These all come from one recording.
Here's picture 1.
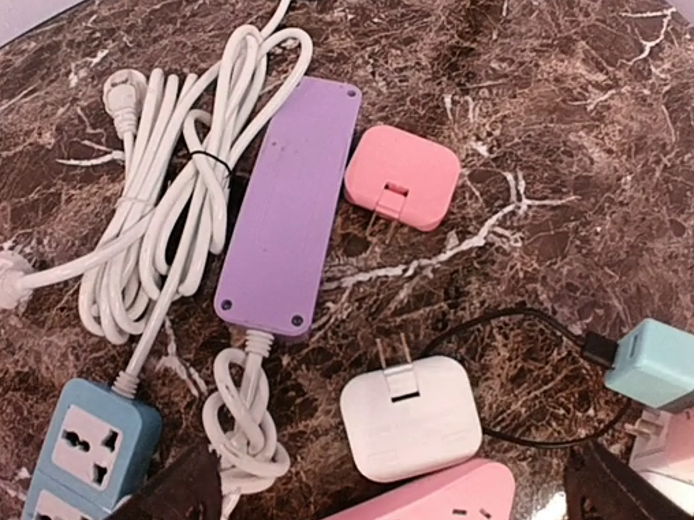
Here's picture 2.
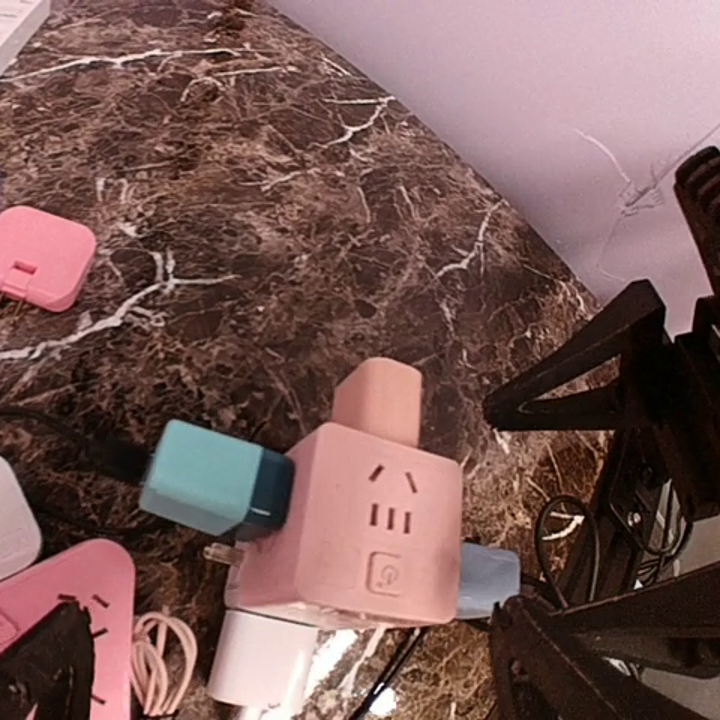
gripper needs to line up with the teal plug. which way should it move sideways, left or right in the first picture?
Right.
